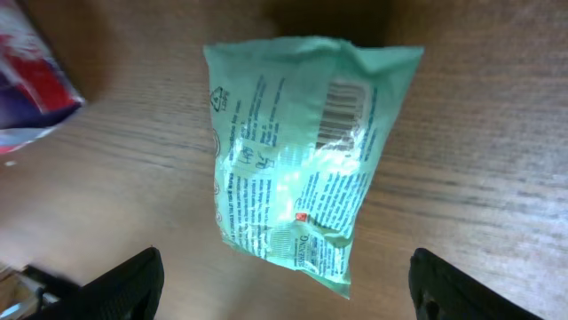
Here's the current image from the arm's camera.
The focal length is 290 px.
Which is farther from the spot the photo was taken from, the surface at (110,92) or the surface at (111,255)? Answer: The surface at (111,255)
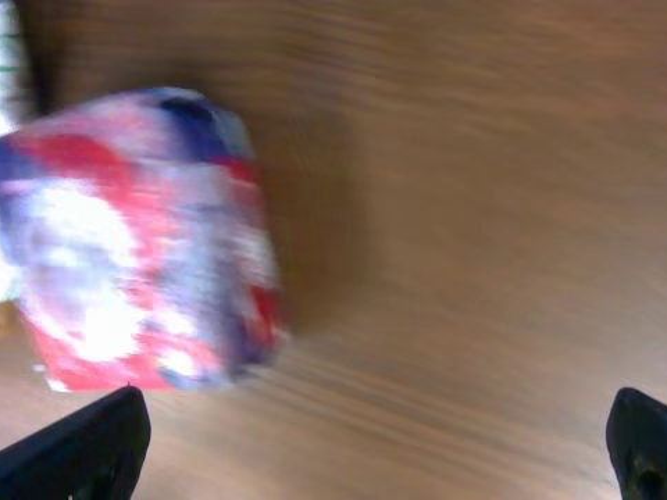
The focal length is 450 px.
Which is farther from the spot the photo was taken from, the surface at (266,72) or the surface at (664,70)? Answer: The surface at (266,72)
